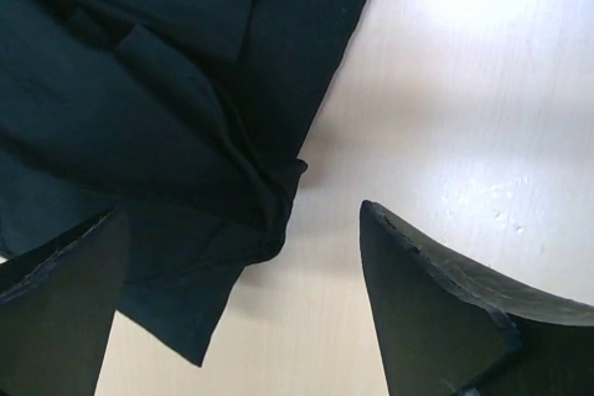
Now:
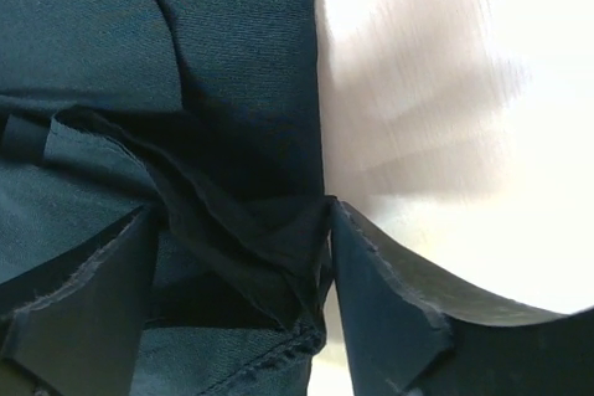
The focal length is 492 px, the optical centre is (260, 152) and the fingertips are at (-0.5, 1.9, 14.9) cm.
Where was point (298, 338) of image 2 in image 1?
[259, 245]
